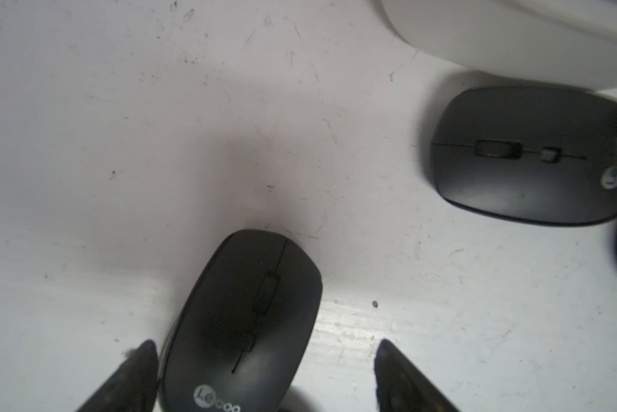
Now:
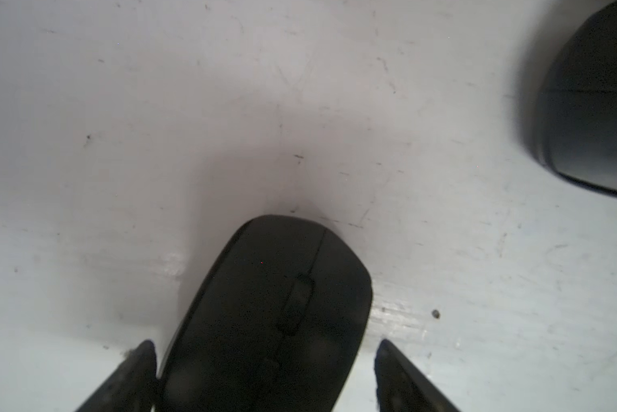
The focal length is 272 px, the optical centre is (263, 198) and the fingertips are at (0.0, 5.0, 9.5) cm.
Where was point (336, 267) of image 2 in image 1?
[295, 266]
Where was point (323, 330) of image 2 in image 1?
[286, 312]
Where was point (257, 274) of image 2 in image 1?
[239, 270]
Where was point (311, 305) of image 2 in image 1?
[277, 293]
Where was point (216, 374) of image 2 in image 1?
[206, 346]
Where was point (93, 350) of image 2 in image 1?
[105, 342]
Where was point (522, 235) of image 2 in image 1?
[431, 243]
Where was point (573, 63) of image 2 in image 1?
[445, 127]
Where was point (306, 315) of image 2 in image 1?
[273, 300]
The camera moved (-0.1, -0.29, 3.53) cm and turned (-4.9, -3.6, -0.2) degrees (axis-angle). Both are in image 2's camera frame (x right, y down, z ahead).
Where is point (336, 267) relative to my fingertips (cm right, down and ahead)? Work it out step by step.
Match in image 1: (295, 266)
Lens distortion: small
Corrected for the turn = (295, 266) rotated by (4.9, 3.6, 0.2) degrees = (312, 242)
Disparity in y = 242 − 267 = -25 px
Pixels from centre = 242 − 198 = 44 px
Depth = (focal length × move down − pixels from centre × move ahead) / disparity = (272 × (-0.29) − 44 × 3.53) / (-25) = (-78.88 − 155.32) / (-25) = -234.2 / (-25) = 9.4 cm
Right of the camera ≈ 2.5 cm
Down from the camera ≈ 2.2 cm
Offset = (right, down, depth) − fingertips = (2.5, 2.2, 9.4) − (0.0, 5.0, 9.5) = (2.5, -2.8, -0.1) cm
Between the fingers? no
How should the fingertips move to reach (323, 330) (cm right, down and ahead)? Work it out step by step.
Match in image 1: (286, 312)
Lens distortion: small
Corrected for the turn = (286, 312) rotated by (4.9, 3.6, 0.2) degrees = (302, 286)
Disparity in y = 286 − 330 = -44 px
Pixels from centre = 286 − 198 = 88 px
Depth = (focal length × move down − pixels from centre × move ahead) / disparity = (272 × (-0.29) − 88 × 3.53) / (-44) = (-78.88 − 310.64) / (-44) = -389.52 / (-44) = 8.9 cm
Right of the camera ≈ 2.0 cm
Down from the camera ≈ 4.0 cm
Offset = (right, down, depth) − fingertips = (2.0, 4.0, 8.9) − (0.0, 5.0, 9.5) = (2.0, -1.0, -0.6) cm
Between the fingers? maybe
